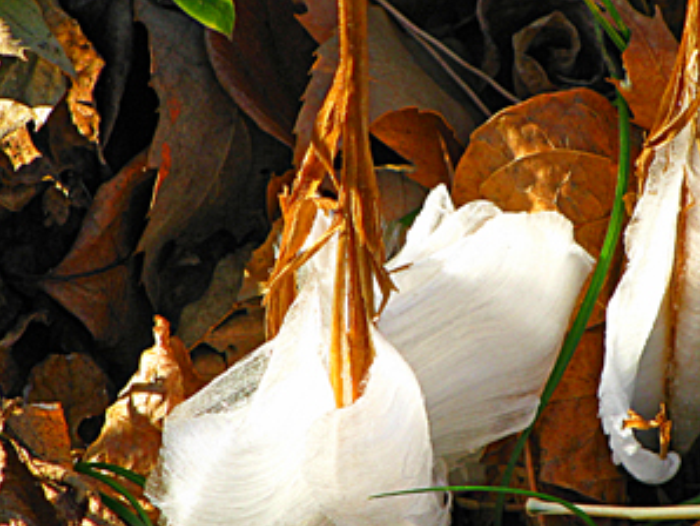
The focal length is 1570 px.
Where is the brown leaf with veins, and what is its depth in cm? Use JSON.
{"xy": [574, 189], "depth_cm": 25.5}
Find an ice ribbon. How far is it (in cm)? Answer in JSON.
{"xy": [388, 442], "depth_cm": 22.6}
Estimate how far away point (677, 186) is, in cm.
23.4
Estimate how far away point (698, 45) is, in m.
0.219
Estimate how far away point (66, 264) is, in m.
0.265
